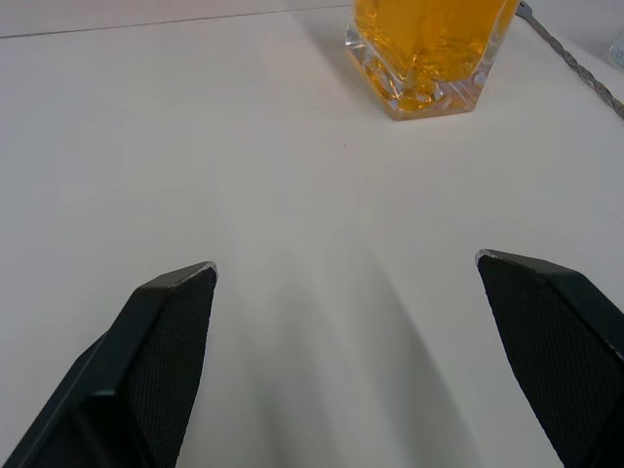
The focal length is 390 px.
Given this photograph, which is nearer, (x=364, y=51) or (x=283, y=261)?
(x=283, y=261)

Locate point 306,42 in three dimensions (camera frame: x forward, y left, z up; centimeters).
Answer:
(27.8, 0.3, 13.4)

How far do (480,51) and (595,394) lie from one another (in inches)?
7.36

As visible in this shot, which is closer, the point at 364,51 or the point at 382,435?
the point at 382,435

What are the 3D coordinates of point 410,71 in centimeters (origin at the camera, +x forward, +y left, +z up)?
(19.9, -5.2, 8.2)

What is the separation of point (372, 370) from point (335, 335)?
0.056 ft

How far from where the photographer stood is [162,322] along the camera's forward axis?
68 millimetres

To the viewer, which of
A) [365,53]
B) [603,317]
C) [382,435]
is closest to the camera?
[603,317]

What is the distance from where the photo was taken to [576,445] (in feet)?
0.212

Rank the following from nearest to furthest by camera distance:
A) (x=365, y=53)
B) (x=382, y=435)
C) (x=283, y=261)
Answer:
(x=382, y=435), (x=283, y=261), (x=365, y=53)

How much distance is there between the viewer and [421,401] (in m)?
0.122

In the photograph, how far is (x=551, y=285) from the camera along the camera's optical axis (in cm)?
7.2

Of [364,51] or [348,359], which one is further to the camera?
[364,51]

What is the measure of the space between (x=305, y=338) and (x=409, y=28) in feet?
0.512

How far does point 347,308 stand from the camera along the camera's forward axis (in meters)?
0.143

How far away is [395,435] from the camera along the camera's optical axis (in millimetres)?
116

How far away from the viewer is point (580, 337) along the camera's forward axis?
64 millimetres

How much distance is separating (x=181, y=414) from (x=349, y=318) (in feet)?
0.255

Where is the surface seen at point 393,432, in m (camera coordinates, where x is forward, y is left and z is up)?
(0.116, -0.025, -0.061)

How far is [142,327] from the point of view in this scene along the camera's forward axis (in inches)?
2.55

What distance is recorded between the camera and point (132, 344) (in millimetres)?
61

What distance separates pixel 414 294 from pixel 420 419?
0.045 metres

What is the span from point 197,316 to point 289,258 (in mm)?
72
